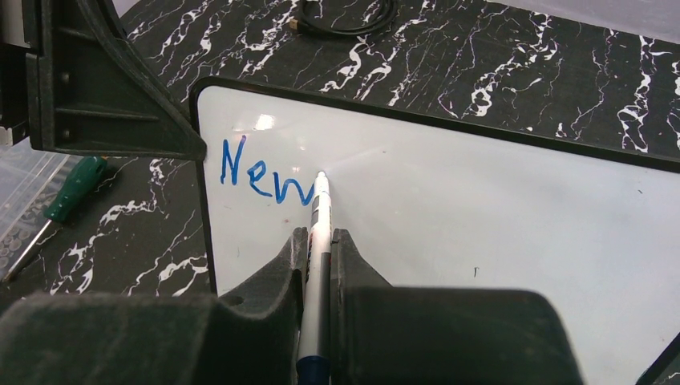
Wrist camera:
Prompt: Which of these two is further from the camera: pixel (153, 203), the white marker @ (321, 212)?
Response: The more distant is pixel (153, 203).

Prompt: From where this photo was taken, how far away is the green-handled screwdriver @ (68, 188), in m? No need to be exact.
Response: Depth: 0.39 m.

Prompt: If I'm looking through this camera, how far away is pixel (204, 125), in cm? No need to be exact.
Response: Maybe 22 cm.

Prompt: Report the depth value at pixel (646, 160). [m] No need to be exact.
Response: It's roughly 0.15 m from the lens.

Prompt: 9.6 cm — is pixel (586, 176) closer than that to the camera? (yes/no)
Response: no

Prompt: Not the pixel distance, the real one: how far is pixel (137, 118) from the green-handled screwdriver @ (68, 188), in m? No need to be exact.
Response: Close to 0.27 m.

